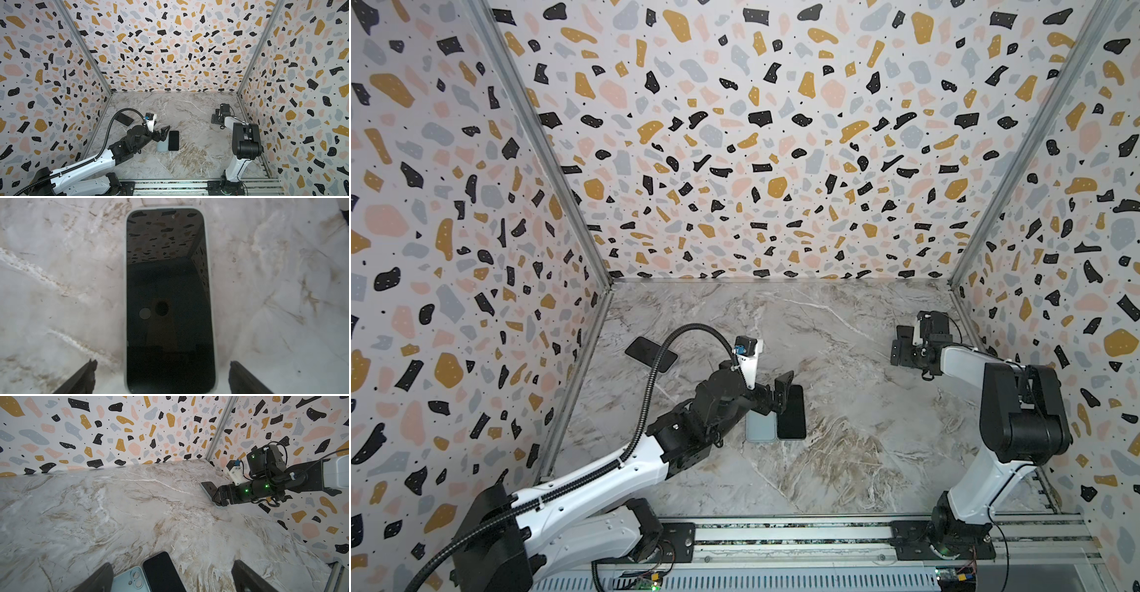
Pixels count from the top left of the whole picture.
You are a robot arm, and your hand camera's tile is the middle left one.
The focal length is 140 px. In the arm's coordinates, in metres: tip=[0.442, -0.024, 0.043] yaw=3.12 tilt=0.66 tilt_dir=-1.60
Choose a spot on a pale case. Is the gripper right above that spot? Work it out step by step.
Pale case: at (126, 338)
Spot straight below the gripper: (160, 361)
Error right in the image ≈ -0.028 m
Error up in the image ≈ 0.016 m
Image right, in the arm's axes = (cos(yaw), sin(yaw)) = (cos(3.12), sin(3.12)) = (-1.000, 0.022)
Image up, in the arm's axes = (-sin(yaw), cos(yaw)) = (-0.022, -1.000)
Move = error right × image right + error up × image up = -0.028 × (-1.000, 0.022) + 0.016 × (-0.022, -1.000) = (0.028, -0.017) m
Target = tip + move = (0.442, -0.024) + (0.028, -0.017) = (0.470, -0.041) m
Length of the move = √(0.028² + (-0.017)²) = 0.033 m
Lined up (within 0.02 m)? 0.033 ≥ 0.02, so no
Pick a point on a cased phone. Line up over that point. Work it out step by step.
Cased phone: at (169, 303)
Spot straight below the gripper: (160, 361)
Error right in the image ≈ 0.008 m
Error up in the image ≈ 0.042 m
Image right, in the arm's axes = (cos(yaw), sin(yaw)) = (cos(3.12), sin(3.12)) = (-1.000, 0.022)
Image up, in the arm's axes = (-sin(yaw), cos(yaw)) = (-0.022, -1.000)
Move = error right × image right + error up × image up = 0.008 × (-1.000, 0.022) + 0.042 × (-0.022, -1.000) = (-0.009, -0.042) m
Target = tip + move = (0.442, -0.024) + (-0.009, -0.042) = (0.433, -0.066) m
Length of the move = √((-0.009)² + (-0.042)²) = 0.043 m
Lined up to begin with (within 0.02 m)? 0.043 ≥ 0.02, so no
